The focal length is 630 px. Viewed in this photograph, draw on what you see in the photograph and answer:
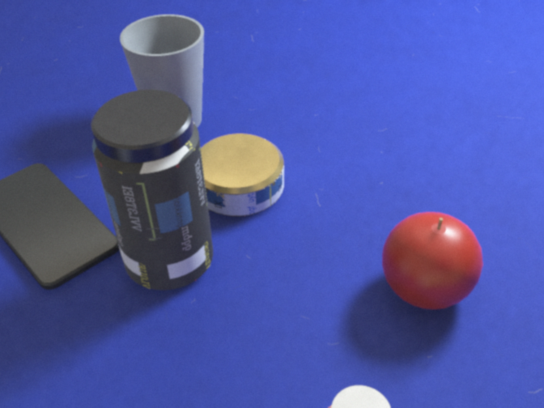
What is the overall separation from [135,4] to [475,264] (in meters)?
0.631

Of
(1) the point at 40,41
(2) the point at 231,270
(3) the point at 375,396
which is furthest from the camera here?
(1) the point at 40,41

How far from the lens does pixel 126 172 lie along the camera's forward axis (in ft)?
1.365

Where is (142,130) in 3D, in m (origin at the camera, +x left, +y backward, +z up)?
(0.086, -0.416, 0.049)

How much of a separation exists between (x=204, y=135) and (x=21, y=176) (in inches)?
7.25

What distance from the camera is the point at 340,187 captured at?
1.948 ft

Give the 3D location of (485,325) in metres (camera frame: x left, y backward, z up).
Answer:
(-0.163, -0.477, -0.093)

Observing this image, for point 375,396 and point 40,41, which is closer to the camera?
point 375,396

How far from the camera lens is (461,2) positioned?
86.4 centimetres

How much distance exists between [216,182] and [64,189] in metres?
0.150

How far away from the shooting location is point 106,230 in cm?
54.7

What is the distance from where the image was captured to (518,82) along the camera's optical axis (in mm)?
716

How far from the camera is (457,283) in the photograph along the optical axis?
44.8 cm

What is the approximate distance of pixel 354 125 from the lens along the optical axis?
0.664 metres

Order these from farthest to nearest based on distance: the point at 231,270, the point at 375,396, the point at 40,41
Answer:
the point at 40,41 > the point at 231,270 > the point at 375,396

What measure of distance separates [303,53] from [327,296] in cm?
37.5

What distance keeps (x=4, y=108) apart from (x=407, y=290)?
495 millimetres

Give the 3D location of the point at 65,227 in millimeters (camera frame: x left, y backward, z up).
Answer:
(182, -550, -21)

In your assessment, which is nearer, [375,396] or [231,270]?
[375,396]

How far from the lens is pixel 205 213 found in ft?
1.581

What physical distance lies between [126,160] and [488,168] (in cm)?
36.5

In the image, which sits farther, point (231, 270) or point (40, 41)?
point (40, 41)

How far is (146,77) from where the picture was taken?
59.9 centimetres
